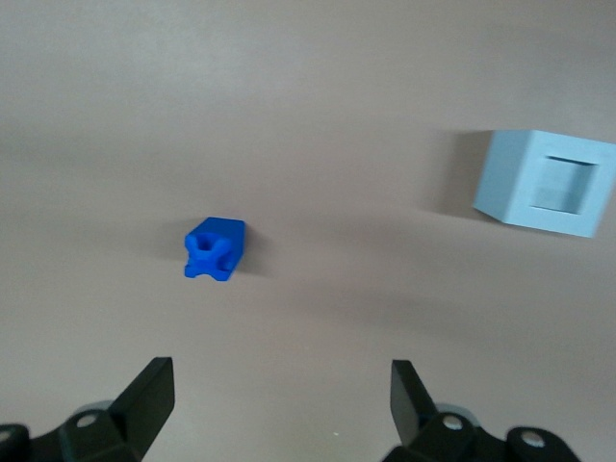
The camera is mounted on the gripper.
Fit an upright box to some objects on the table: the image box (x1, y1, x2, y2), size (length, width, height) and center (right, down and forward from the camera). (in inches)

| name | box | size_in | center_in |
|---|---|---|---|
| blue plastic block | [185, 218, 245, 281] | [1.9, 1.9, 3.5] | [-3.8, 0.6, 16.0] |

